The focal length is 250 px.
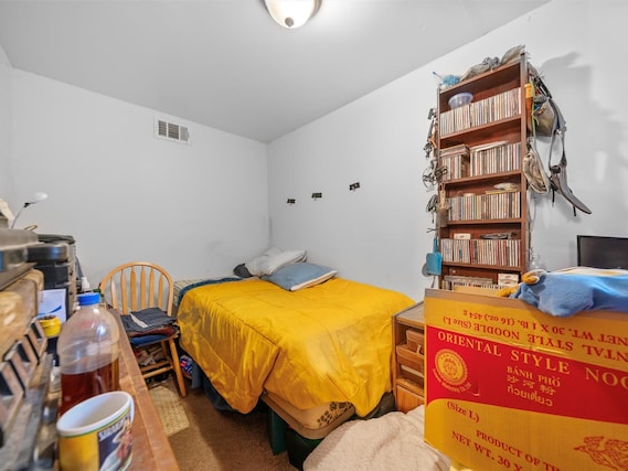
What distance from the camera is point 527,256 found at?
50.0 inches

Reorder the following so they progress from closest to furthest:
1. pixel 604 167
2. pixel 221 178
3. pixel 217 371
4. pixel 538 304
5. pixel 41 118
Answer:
1. pixel 538 304
2. pixel 604 167
3. pixel 217 371
4. pixel 41 118
5. pixel 221 178

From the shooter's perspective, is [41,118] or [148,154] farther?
[148,154]

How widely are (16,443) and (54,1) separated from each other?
2145 mm

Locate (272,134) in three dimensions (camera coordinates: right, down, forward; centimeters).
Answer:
(-51, -128, 321)

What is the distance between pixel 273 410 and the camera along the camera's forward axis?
1420 millimetres

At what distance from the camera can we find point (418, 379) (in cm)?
139

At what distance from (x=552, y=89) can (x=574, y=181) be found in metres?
0.54

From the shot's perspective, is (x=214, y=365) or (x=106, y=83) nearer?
(x=214, y=365)

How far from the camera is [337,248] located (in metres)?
2.60

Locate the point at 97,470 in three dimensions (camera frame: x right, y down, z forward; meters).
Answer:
(-0.33, 0.36, 0.40)

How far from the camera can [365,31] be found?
1573 millimetres

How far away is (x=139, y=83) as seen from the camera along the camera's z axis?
218cm

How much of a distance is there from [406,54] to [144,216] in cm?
271

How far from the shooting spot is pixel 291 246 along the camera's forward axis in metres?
3.17

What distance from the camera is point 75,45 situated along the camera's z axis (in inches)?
70.3

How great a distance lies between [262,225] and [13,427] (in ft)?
10.2

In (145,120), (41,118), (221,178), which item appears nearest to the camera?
(41,118)

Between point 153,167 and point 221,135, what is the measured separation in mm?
854

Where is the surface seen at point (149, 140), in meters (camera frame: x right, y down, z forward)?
(-1.62, -0.94, 2.60)

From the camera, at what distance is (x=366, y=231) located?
2.31 metres

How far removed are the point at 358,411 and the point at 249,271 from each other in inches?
76.0

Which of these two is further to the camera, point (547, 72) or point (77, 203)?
point (77, 203)
